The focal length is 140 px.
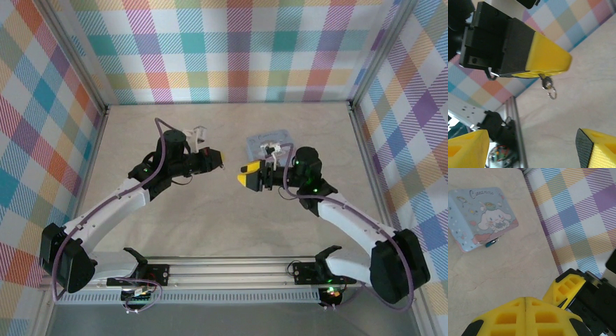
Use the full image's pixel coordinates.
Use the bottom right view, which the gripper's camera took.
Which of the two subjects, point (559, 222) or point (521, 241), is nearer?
point (521, 241)

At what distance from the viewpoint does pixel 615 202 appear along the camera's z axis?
0.589 m

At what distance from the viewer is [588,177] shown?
2.053 ft

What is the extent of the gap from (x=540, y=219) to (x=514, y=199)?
0.238 metres

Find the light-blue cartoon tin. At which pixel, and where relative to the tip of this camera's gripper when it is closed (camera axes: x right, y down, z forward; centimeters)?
(479, 217), offset (-11.7, -11.6, 21.7)

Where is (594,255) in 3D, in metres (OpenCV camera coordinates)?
(0.298, 0.016, 0.667)

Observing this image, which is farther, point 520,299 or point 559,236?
point 559,236

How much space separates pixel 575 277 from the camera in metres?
0.177

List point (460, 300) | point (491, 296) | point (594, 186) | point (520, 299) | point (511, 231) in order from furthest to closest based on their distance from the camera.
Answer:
1. point (594, 186)
2. point (511, 231)
3. point (491, 296)
4. point (460, 300)
5. point (520, 299)

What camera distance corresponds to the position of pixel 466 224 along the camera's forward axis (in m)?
0.280

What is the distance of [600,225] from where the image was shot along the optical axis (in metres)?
0.632

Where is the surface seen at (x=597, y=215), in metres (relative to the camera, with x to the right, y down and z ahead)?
(0.296, -0.164, 0.631)

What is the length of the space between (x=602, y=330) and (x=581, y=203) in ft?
1.962

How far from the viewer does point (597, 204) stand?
625 mm

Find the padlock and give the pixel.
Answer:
(491, 242)

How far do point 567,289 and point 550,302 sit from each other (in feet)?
0.087

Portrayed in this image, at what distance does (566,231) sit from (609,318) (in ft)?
1.910

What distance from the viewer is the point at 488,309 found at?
1.116 feet

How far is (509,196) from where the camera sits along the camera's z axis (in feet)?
1.830
